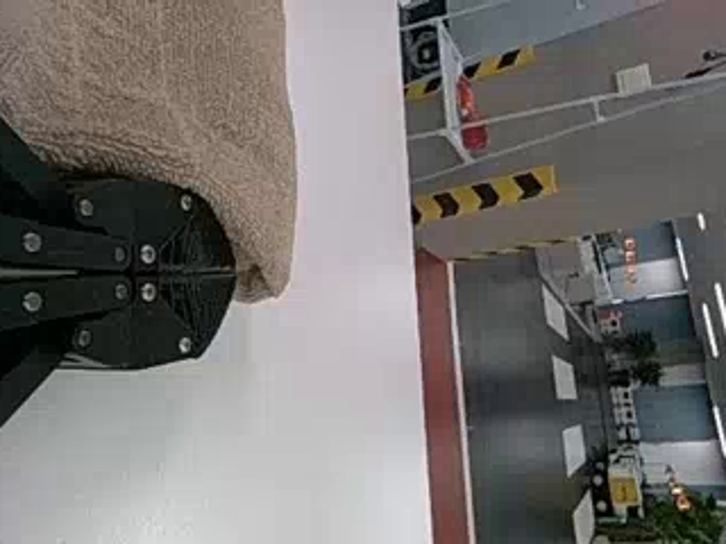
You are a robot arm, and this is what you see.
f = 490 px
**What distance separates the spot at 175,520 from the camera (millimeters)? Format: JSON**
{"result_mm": 214}

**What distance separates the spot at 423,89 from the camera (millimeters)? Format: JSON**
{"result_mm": 2445}

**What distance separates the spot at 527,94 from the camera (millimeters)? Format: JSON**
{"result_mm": 2167}

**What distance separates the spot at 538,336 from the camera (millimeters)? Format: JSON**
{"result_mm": 5659}

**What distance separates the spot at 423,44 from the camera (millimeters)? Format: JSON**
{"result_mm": 2557}

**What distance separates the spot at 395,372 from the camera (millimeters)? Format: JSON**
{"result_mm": 410}

